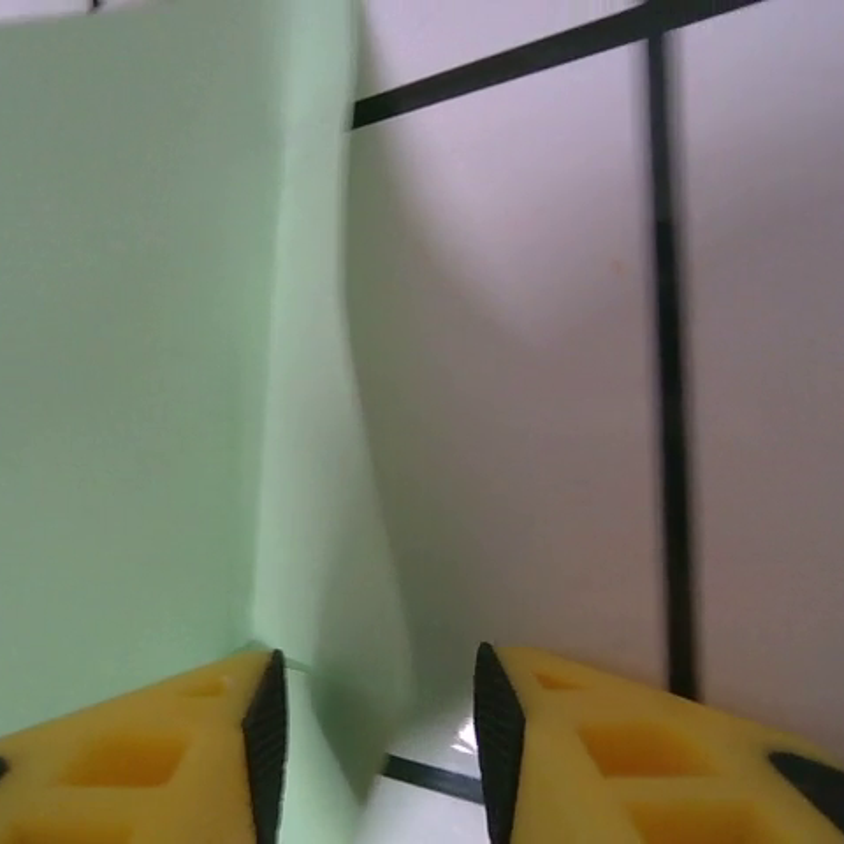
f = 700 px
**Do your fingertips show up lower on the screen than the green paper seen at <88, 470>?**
Yes.

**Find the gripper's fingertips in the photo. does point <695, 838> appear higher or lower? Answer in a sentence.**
Point <695, 838> is lower in the photo.

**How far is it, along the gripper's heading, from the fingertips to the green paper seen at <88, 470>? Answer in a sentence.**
Projected onto the approach axis, the distance from the fingertips to the green paper seen at <88, 470> comes to 4.7 centimeters.

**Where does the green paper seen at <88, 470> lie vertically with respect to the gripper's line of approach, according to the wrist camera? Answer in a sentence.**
To bring the jaws onto the green paper seen at <88, 470> vertically in the wrist view, the gripper should travel 0.6 centimeters up.

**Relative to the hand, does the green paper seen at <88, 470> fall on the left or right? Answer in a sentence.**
To line up with the green paper seen at <88, 470>, the gripper must shift left.

